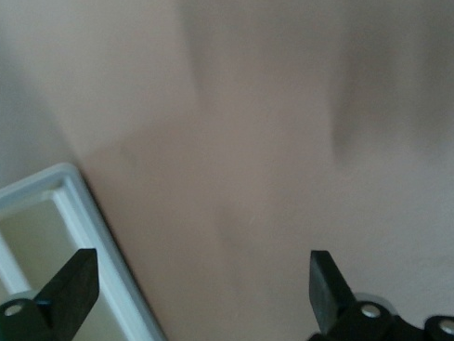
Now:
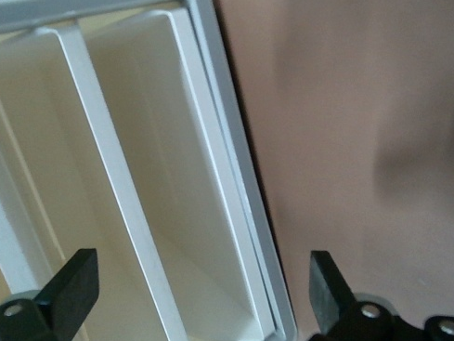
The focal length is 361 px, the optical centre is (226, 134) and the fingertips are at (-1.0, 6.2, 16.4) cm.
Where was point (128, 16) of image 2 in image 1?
[24, 204]
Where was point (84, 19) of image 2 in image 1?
out of view
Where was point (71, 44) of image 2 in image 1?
out of view
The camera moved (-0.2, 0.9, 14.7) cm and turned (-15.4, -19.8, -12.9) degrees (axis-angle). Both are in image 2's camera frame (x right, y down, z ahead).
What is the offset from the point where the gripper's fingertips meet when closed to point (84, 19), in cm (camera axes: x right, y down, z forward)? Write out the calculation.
In image 1: out of view, so can't triangulate
Estimated depth ≈ 19.3 cm
Right of the camera = (x − centre x) × depth ÷ focal length = (84 − 226) × 19.3 ÷ 361 = -7.6 cm
Down from the camera = (y − centre y) × depth ÷ focal length = (19 − 134) × 19.3 ÷ 361 = -6.1 cm
From the fingertips = (right, down, depth) − fingertips = (-7.6, -6.1, 19.3) − (-1.0, 6.2, 16.4) = (-6.6, -12.3, 2.9) cm
If I closed now, would that point be between the fingertips? no
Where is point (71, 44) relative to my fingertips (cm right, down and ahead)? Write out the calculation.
In image 1: out of view, so can't triangulate
Estimated depth ≈ 18.7 cm
Right of the camera = (x − centre x) × depth ÷ focal length = (71 − 226) × 18.7 ÷ 361 = -8.0 cm
Down from the camera = (y − centre y) × depth ÷ focal length = (44 − 134) × 18.7 ÷ 361 = -4.7 cm
From the fingertips = (right, down, depth) − fingertips = (-8.0, -4.7, 18.7) − (-1.0, 6.2, 16.4) = (-7.0, -10.9, 2.3) cm
If I closed now, would that point be between the fingertips? no
